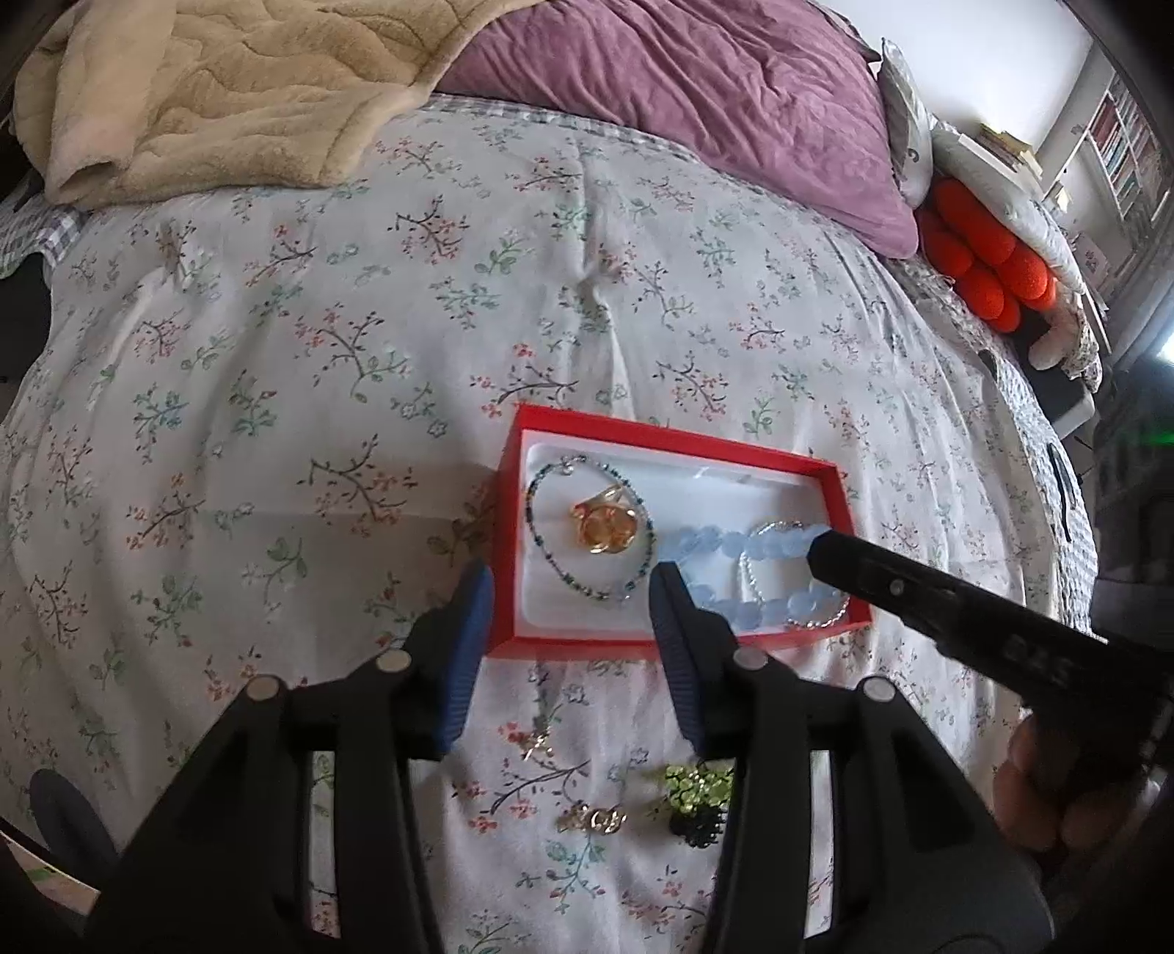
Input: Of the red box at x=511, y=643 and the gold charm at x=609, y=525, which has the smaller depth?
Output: the red box
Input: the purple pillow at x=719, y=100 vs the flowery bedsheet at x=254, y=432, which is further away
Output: the purple pillow
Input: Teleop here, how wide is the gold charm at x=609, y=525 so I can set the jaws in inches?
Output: 1.0 inches
